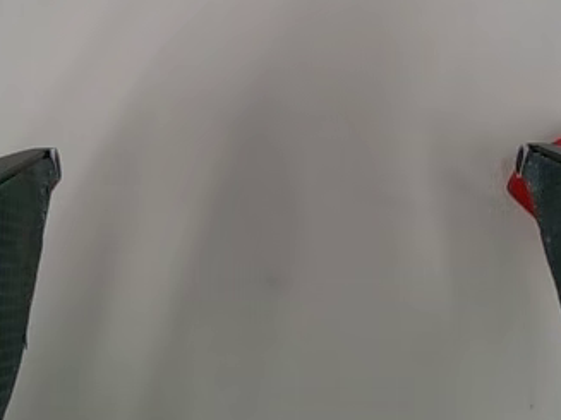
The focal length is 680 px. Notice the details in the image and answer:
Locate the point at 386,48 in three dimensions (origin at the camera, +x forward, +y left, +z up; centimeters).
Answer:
(18.9, -3.0, 4.6)

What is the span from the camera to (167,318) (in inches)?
5.42

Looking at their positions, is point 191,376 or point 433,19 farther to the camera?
point 433,19

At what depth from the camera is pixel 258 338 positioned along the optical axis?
135mm

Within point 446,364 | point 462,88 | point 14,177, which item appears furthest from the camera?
point 462,88

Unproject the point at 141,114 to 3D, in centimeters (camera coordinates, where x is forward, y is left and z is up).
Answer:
(17.0, 3.5, 2.5)

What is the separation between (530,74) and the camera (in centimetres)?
18.4

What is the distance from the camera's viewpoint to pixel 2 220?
0.082 meters

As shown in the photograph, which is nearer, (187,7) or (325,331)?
(325,331)

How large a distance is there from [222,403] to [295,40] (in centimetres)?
10.6

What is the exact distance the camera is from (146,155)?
162mm

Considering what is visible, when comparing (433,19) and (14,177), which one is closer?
(14,177)

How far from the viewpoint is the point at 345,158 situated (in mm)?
164

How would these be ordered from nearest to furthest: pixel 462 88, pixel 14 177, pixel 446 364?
pixel 14 177 → pixel 446 364 → pixel 462 88

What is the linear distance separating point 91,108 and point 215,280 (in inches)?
2.37

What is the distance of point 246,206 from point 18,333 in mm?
73

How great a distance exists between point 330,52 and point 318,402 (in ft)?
0.327

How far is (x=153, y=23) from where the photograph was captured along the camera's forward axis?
19.3cm

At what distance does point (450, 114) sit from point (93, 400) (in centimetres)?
10.8

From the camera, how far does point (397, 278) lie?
0.471 ft

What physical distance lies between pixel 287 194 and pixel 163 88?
0.047m

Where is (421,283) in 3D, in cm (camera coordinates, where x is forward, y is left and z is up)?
(14.3, -2.9, -1.5)

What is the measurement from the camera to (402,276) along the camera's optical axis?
0.143m
